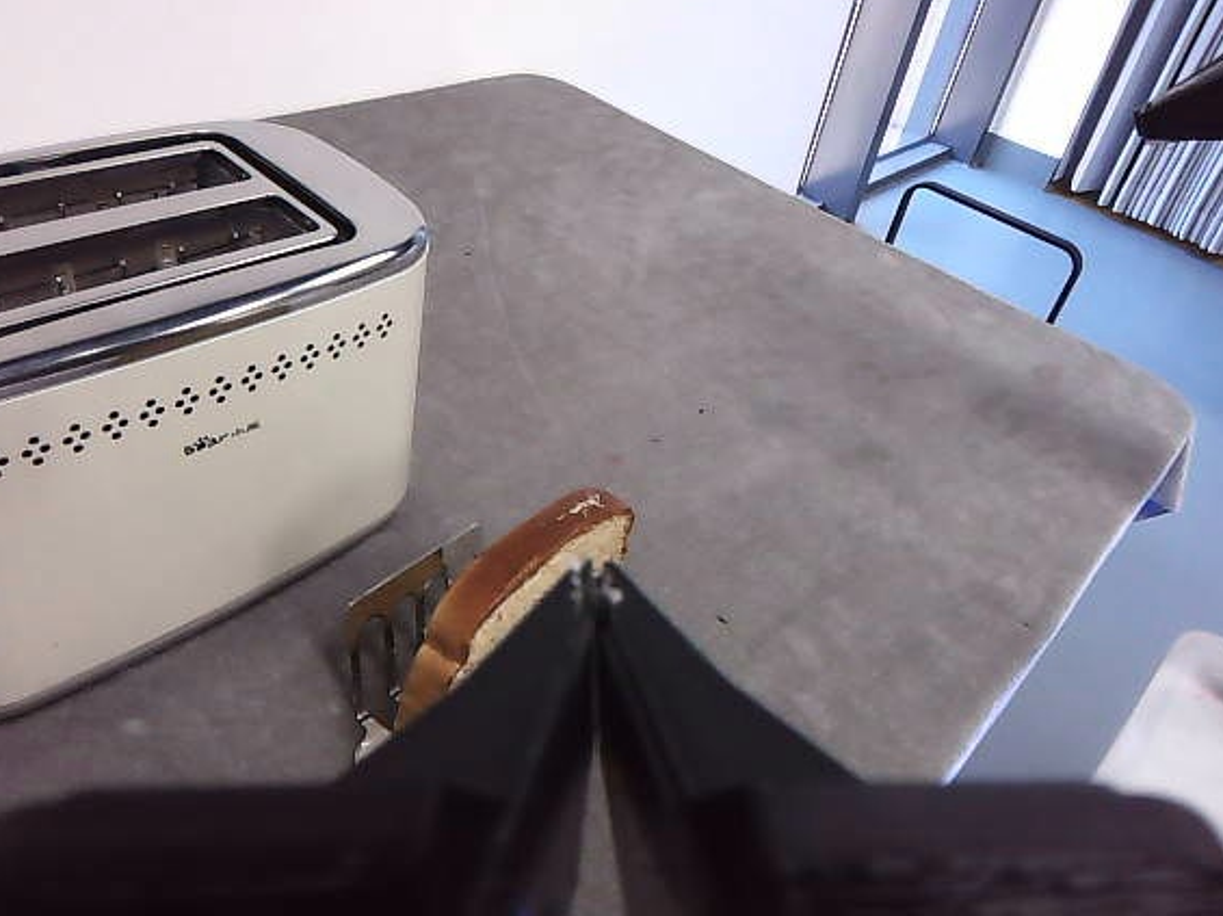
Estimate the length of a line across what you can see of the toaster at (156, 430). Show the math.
Real size ≈ 23.5 cm
Edges: (156, 133), (156, 648)
Apparent size = 648 − 133 = 515 px
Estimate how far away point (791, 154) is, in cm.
173.0
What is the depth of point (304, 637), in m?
0.469
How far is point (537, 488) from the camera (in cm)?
58.3
